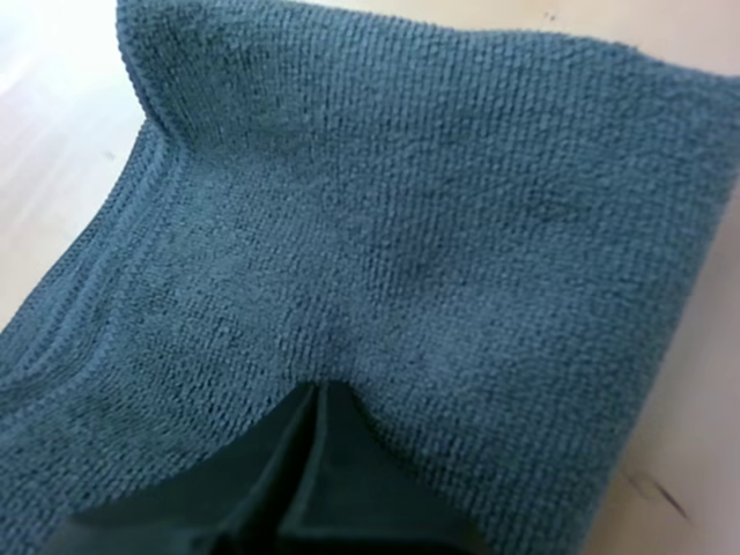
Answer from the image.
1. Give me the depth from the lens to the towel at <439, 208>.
10.7 cm, roughly.
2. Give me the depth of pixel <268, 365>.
11.7 cm, roughly.
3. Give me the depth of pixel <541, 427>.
8.9 cm, roughly.
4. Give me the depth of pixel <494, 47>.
10.0 cm, roughly.
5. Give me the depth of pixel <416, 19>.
13.8 cm, roughly.
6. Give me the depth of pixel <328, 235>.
11.9 cm, roughly.
